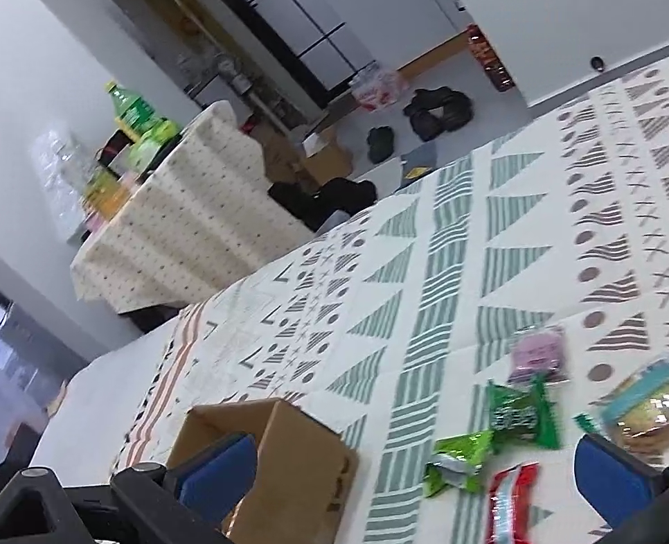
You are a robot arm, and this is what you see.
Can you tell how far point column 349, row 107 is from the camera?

Relative to the camera, point column 349, row 107 sits at a depth of 3.138 meters.

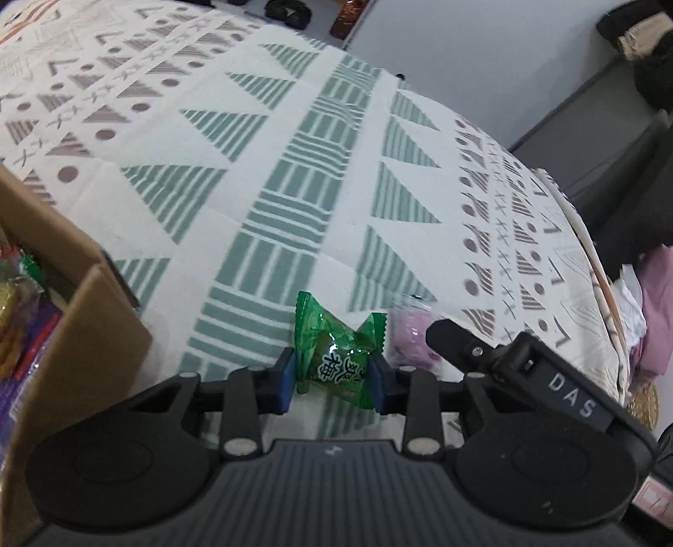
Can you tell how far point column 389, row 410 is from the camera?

Relative to the camera, point column 389, row 410 sits at a depth of 0.099 meters.

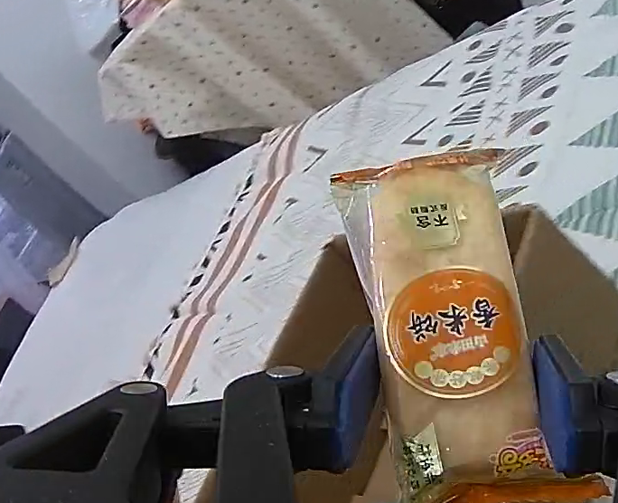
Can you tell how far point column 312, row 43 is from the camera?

Relative to the camera, point column 312, row 43 sits at a depth of 1.050 meters.

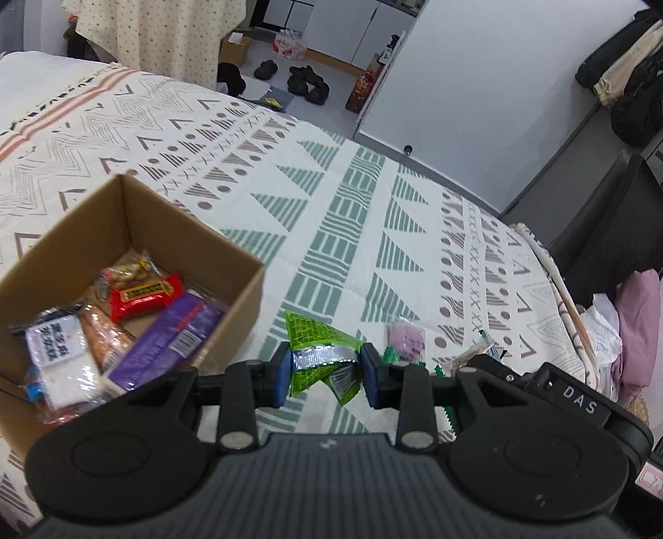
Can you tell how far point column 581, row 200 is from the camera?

Relative to the camera, point column 581, row 200 sits at a depth of 0.940 meters.

